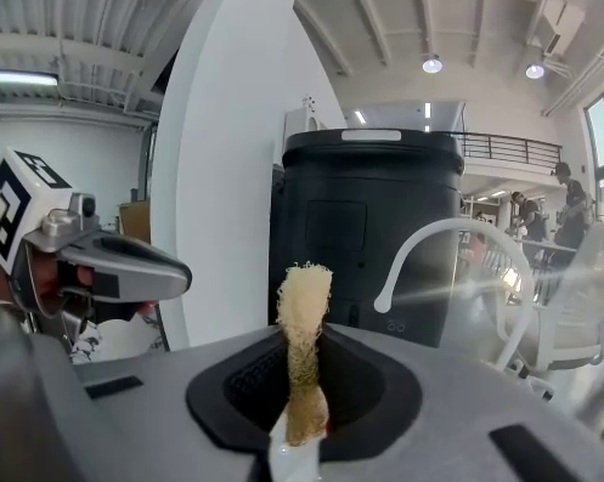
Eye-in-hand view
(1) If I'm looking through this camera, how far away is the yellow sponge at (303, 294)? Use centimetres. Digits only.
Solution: 9.6
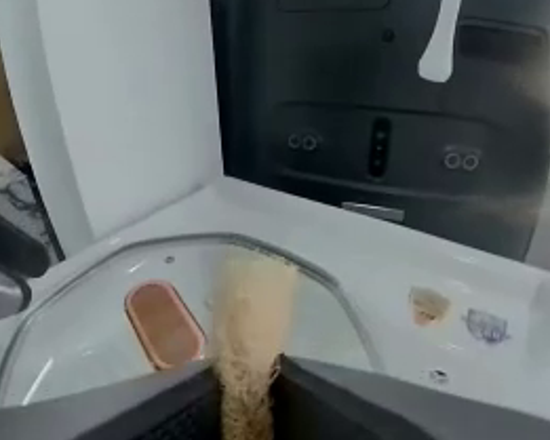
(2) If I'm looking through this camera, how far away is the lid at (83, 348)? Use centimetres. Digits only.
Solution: 26.7
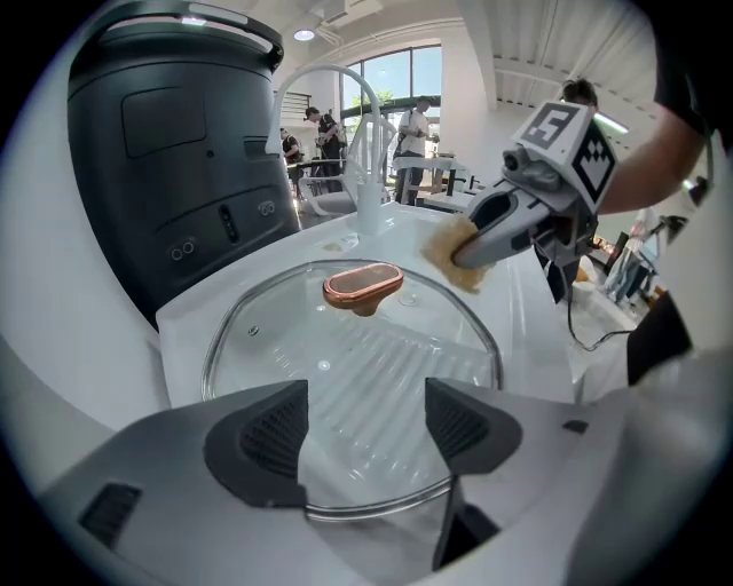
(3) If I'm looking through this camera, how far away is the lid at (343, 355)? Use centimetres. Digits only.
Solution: 20.2
